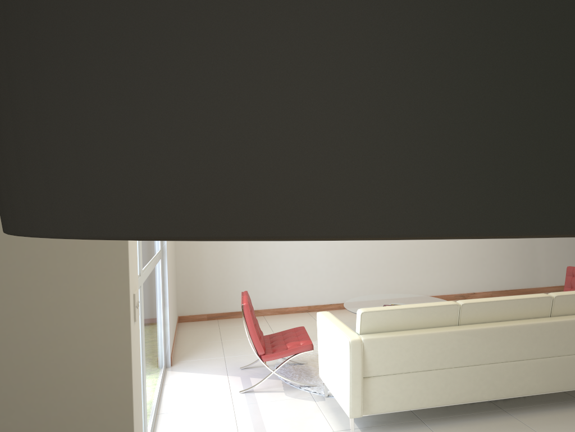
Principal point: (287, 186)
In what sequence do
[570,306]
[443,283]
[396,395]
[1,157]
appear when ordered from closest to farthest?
[1,157]
[396,395]
[570,306]
[443,283]

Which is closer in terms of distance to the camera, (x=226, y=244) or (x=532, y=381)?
(x=532, y=381)

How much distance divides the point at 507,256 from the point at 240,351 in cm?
509

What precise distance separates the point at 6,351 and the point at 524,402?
395cm

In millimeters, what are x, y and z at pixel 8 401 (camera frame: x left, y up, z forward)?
(954, -735, 1701)

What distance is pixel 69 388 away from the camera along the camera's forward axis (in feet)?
5.70

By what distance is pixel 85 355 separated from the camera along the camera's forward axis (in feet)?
5.74

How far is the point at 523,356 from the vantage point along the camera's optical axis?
3784 mm

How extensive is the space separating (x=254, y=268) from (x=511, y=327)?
4533 mm

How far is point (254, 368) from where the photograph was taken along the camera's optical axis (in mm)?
5213

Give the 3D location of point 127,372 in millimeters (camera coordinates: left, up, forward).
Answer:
(572, -663, 1774)

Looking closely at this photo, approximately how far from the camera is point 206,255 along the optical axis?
7.56 meters

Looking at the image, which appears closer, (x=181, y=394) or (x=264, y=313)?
(x=181, y=394)

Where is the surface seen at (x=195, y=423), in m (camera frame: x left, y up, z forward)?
(0.74, -1.88, 3.96)

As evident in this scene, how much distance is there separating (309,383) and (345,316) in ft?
9.07

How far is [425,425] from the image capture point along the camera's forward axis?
12.3 feet

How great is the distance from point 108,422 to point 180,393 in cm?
307

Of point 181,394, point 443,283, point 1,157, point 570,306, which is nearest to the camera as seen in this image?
point 1,157

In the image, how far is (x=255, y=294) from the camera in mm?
7669

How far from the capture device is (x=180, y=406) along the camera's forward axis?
4.30 m

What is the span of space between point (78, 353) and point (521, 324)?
322cm

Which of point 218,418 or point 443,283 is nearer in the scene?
point 218,418

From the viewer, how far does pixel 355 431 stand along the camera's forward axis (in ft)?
12.1
